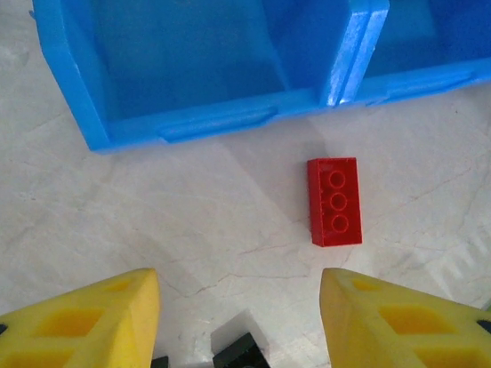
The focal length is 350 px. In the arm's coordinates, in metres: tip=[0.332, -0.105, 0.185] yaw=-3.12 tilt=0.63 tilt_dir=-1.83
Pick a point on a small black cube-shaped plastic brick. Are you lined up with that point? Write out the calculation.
Small black cube-shaped plastic brick: at (243, 354)
Where the gripper would land, going straight down: (193, 237)
Error right in the picture ≈ 0.031 m
Error up in the picture ≈ -0.076 m
Picture right, in the arm's axes = (cos(yaw), sin(yaw)) = (cos(-3.12), sin(-3.12)) = (-1.000, -0.022)
Picture up, in the arm's axes = (-sin(yaw), cos(yaw)) = (0.022, -1.000)
Move = error right × picture right + error up × picture up = 0.031 × (-1.000, -0.022) + (-0.076) × (0.022, -1.000) = (-0.033, 0.075) m
Goal = tip + move = (0.332, -0.105) + (-0.033, 0.075) = (0.299, -0.030) m
Length of the move = √((-0.033)² + 0.075²) = 0.082 m
Lined up (within 0.02 m)? 0.082 ≥ 0.02, so no
